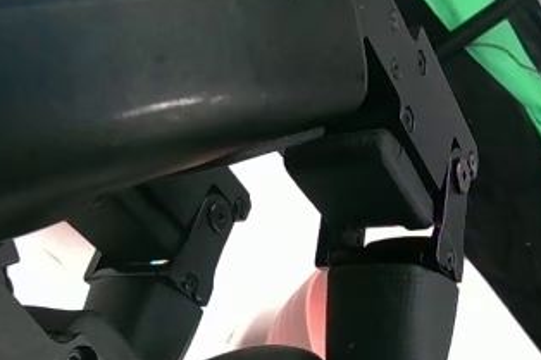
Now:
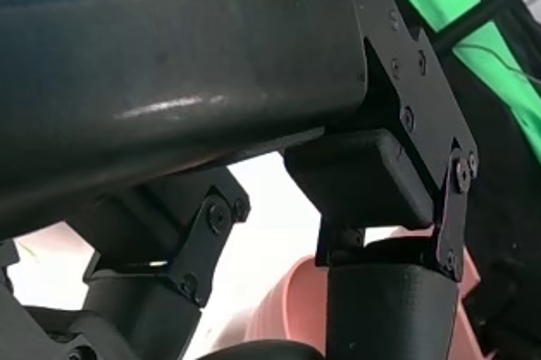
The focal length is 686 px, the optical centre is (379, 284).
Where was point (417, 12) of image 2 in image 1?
[431, 12]
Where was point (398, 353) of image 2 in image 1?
moved
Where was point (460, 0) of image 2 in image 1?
out of view
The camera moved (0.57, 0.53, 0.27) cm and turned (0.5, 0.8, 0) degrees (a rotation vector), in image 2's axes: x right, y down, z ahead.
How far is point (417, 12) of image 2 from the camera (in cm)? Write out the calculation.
Same point in image 1: (431, 12)
Lens distortion: small
Without the rotation = (431, 12) rotated by (-0.5, -0.8, 0) degrees = (421, 19)
Shift in y = 19 - 12 = 7 px, too small to triangulate
Depth ~ 77.1 cm
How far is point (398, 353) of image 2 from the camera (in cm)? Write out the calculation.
Same point in image 1: it moved, so can't triangulate
Depth ~ 13.2 cm
